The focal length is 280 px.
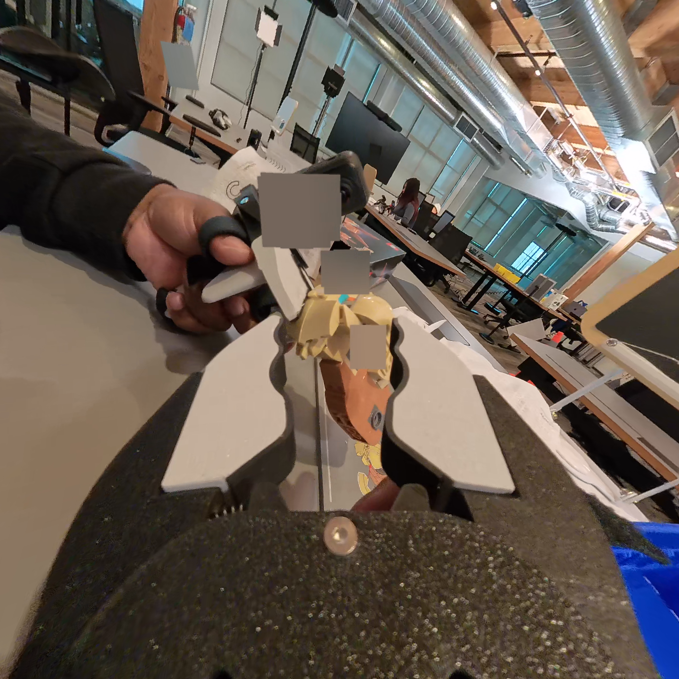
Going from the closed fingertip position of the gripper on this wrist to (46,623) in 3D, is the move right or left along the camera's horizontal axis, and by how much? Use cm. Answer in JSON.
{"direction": "left", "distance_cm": 4.4}

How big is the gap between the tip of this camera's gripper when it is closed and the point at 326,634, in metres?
0.116

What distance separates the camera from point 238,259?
16.9cm

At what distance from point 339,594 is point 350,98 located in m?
6.230

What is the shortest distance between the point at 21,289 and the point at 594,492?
0.643 meters

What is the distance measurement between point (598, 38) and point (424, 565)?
391.3 centimetres

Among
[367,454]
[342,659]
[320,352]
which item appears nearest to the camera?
[342,659]

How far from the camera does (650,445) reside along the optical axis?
123.2cm

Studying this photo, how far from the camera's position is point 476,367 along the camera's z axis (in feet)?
1.420

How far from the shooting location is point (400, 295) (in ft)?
2.153

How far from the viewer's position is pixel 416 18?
369.1 centimetres

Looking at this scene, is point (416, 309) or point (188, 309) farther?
point (416, 309)

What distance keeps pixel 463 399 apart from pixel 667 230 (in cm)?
738.8

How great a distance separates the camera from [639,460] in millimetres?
1341

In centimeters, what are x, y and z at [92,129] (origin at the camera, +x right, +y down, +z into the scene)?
(-246.8, -210.0, 285.1)

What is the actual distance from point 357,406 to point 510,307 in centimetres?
484.3

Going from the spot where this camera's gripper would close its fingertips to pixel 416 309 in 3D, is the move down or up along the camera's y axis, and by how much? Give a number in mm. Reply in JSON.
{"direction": "up", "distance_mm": 57}

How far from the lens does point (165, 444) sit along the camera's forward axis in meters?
0.069

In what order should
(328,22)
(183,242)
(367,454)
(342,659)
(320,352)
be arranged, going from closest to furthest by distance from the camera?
(342,659)
(320,352)
(183,242)
(367,454)
(328,22)

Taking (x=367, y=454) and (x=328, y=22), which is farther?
(x=328, y=22)

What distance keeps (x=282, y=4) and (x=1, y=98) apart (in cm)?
700.2

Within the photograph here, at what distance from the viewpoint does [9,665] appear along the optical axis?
96 millimetres

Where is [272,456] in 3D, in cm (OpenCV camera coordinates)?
(-1.6, 2.8, 6.9)

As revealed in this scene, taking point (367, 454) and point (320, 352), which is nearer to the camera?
point (320, 352)

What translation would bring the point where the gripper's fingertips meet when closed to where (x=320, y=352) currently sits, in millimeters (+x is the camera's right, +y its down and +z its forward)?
(-10, 16, 5)

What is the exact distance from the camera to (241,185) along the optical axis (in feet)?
1.388

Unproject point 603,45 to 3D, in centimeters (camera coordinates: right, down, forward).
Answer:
(215.8, -240.4, 233.2)
